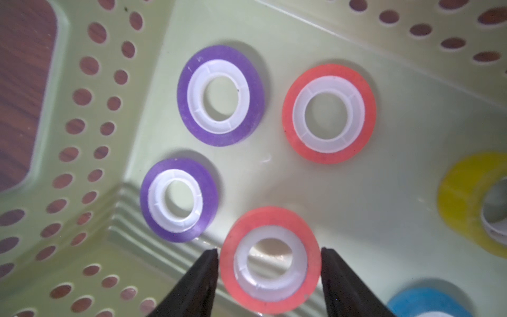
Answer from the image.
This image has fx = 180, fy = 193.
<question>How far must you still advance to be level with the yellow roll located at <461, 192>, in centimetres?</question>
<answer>1.8 cm</answer>
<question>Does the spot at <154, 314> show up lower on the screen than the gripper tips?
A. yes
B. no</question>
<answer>A</answer>
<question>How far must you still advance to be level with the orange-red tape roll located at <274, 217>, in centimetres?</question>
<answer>0.8 cm</answer>
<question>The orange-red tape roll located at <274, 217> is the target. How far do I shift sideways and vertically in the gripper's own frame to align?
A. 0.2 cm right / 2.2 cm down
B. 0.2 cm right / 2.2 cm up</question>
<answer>B</answer>
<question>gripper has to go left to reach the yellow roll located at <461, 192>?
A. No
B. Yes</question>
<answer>A</answer>
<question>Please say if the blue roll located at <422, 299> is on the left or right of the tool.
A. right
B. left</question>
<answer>A</answer>
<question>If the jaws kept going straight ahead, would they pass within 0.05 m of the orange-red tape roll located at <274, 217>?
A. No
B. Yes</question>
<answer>B</answer>
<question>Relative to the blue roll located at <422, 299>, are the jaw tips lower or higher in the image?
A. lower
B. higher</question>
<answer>B</answer>
